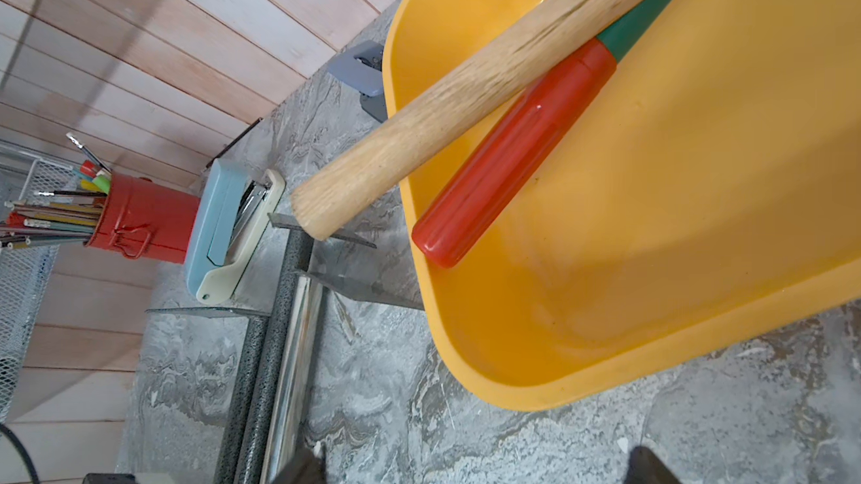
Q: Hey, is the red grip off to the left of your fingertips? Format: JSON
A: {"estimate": false}
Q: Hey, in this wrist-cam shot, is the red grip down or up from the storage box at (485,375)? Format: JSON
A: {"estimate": "up"}
